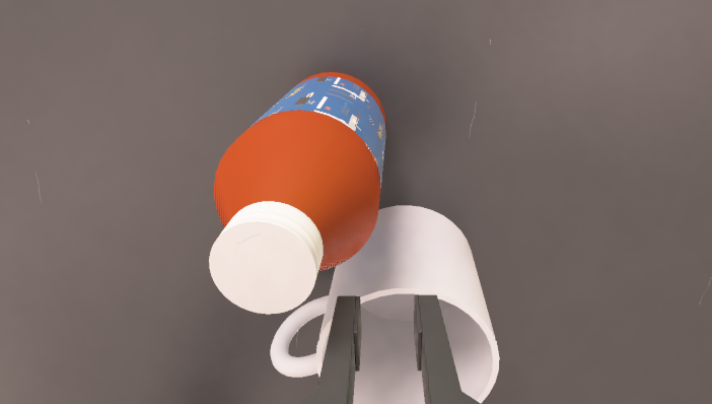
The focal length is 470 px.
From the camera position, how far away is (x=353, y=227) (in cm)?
16.1

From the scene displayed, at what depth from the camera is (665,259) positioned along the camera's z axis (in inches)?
11.26

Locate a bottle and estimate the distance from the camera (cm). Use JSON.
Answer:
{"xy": [298, 192], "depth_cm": 14.5}

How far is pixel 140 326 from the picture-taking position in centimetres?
34.3

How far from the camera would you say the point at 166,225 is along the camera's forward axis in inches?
12.07

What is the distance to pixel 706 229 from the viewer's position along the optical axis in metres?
0.276

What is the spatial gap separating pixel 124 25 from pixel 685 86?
304 mm

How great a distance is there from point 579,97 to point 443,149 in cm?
7.9

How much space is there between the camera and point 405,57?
25.0 centimetres

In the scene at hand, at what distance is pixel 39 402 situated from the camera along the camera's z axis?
1.256ft

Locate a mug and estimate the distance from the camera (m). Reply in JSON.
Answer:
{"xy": [387, 340], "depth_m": 0.298}

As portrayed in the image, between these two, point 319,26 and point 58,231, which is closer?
point 319,26

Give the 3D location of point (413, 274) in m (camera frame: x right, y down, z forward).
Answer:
(0.027, 0.033, 0.217)

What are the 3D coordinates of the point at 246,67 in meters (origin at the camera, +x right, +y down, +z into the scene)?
(-0.060, -0.074, 0.260)

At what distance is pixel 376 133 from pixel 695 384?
0.301m

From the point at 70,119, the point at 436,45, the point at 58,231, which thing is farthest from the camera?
the point at 58,231

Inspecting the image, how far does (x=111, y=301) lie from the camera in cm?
33.6

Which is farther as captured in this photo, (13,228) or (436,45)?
(13,228)
